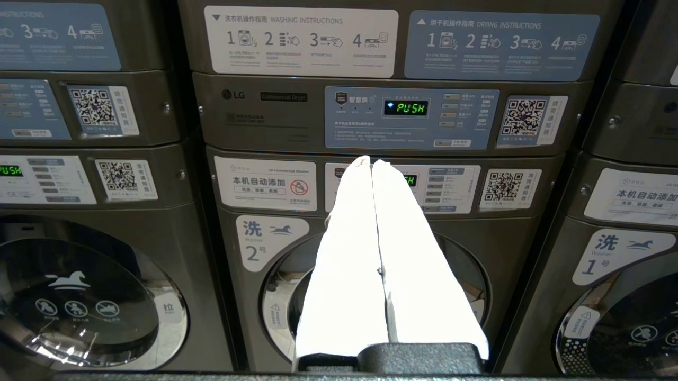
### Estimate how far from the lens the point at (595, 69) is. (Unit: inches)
21.7

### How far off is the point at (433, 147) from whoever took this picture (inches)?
23.4

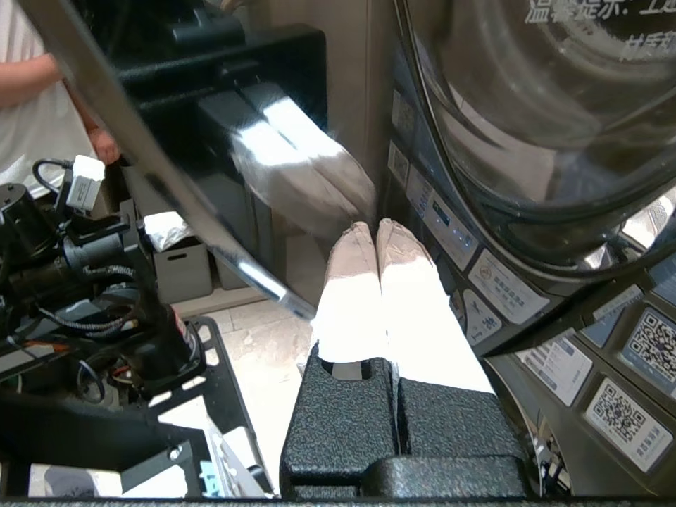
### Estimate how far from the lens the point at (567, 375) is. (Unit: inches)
26.2

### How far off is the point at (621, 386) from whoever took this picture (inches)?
23.2

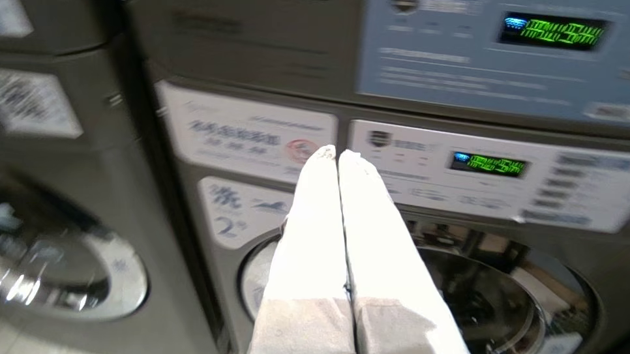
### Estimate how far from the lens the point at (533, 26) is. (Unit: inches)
12.2

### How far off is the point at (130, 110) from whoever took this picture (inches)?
20.0

